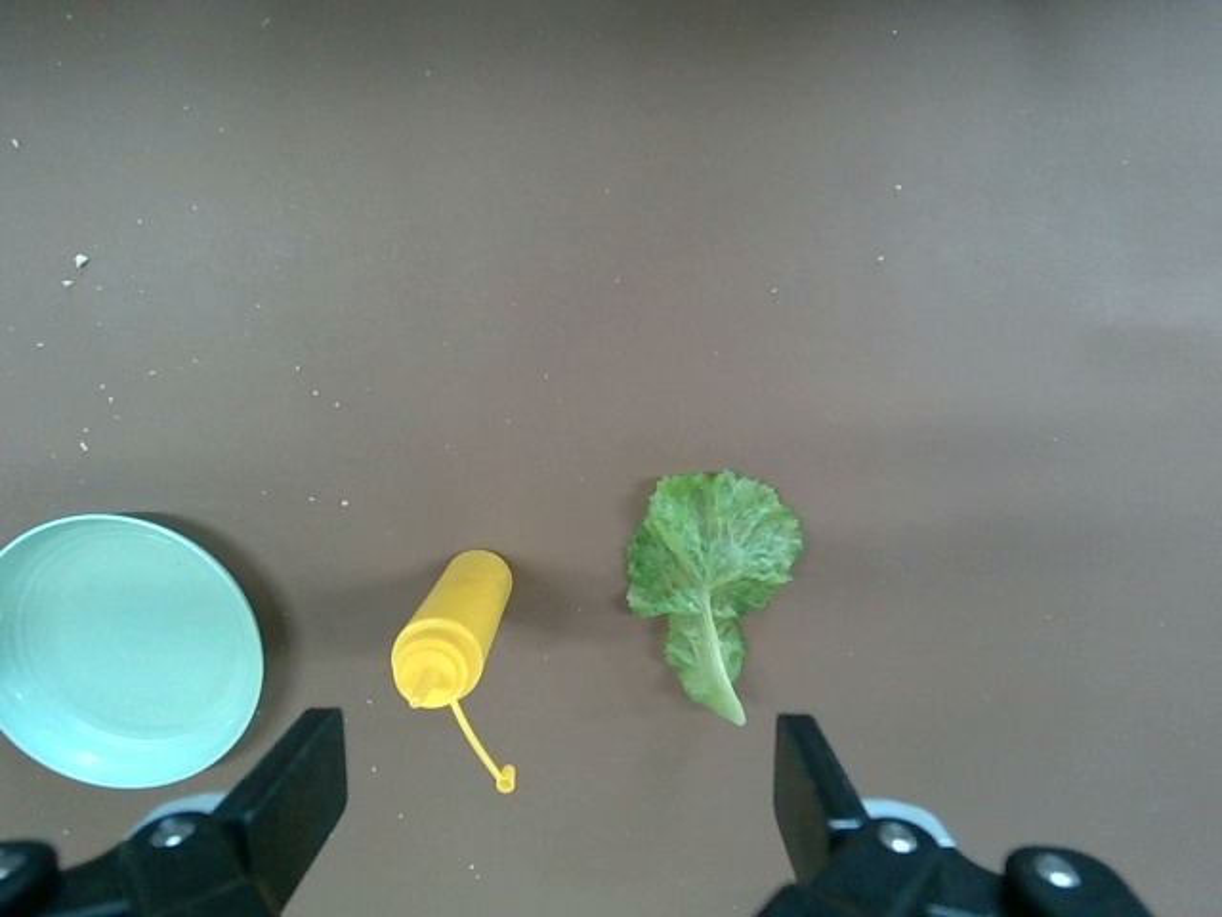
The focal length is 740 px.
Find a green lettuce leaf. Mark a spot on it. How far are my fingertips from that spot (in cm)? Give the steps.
Where the fingertips would meet: at (567, 730), depth ~ 16.4 cm
Green lettuce leaf: at (713, 556), depth ~ 49.9 cm
Ahead = object depth - fingertip depth = 49.9 - 16.4 = 33.5 cm
Right of the fingertips ~ 7.6 cm
Down from the fingertips ~ 0.4 cm
Total distance = sqrt(ahead**2 + right**2 + down**2) = sqrt(33.5**2 + 7.6**2 + 0.4**2) = 34.4 cm
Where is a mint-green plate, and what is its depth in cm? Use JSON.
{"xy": [115, 650], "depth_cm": 52.1}
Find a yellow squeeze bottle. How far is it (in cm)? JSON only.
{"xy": [455, 625], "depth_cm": 38.0}
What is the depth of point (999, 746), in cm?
54.6
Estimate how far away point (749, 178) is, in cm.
47.4
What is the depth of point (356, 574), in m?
0.516
